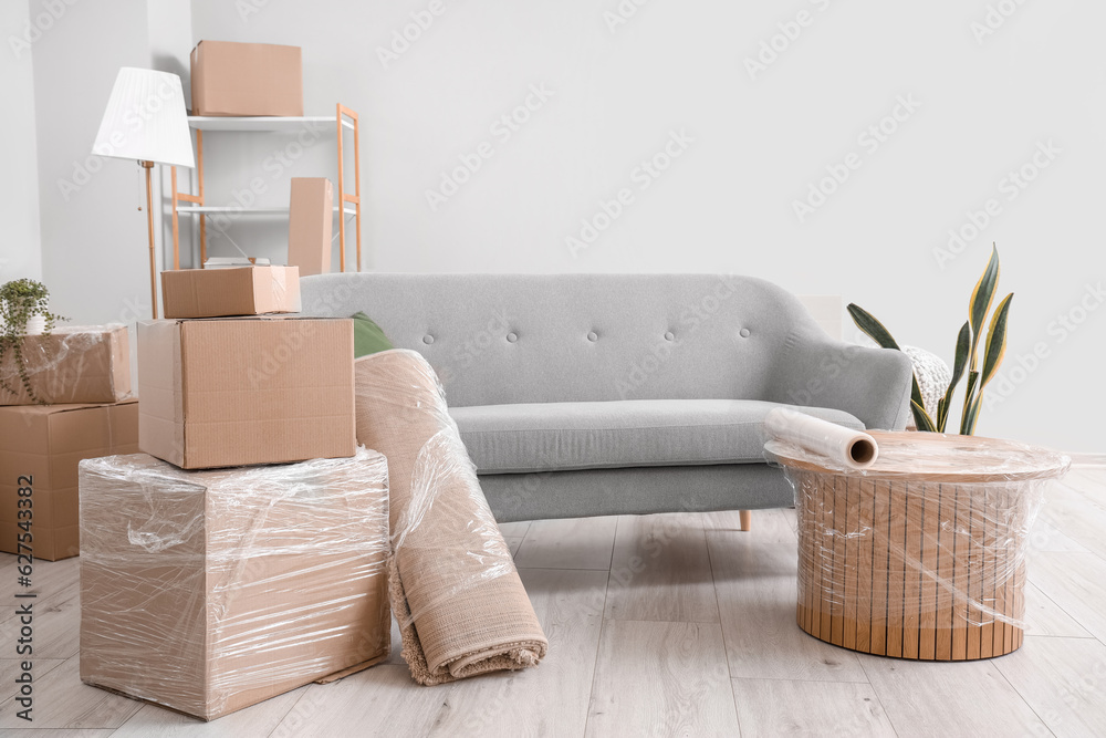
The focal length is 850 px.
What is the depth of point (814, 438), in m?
1.594
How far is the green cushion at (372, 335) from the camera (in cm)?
203.5
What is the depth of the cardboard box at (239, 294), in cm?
145.3
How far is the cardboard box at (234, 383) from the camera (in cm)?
144.7
